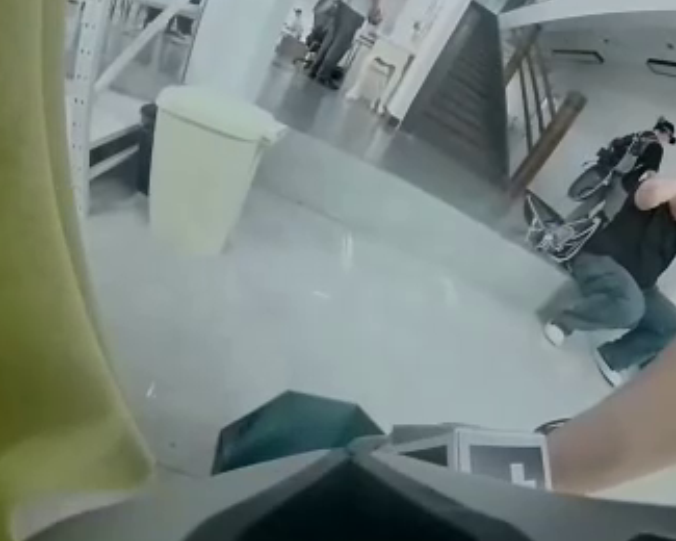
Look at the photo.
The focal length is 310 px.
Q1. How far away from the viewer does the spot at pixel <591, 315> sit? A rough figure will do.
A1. About 1.3 meters

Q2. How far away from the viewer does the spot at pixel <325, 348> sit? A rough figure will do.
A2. About 0.8 meters

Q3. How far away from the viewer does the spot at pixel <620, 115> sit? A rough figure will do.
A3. About 2.9 meters

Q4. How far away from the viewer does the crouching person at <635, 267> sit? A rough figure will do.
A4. About 1.3 meters

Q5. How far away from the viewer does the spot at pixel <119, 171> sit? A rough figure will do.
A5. About 1.0 meters

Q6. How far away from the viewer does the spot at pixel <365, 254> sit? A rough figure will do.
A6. About 1.3 meters

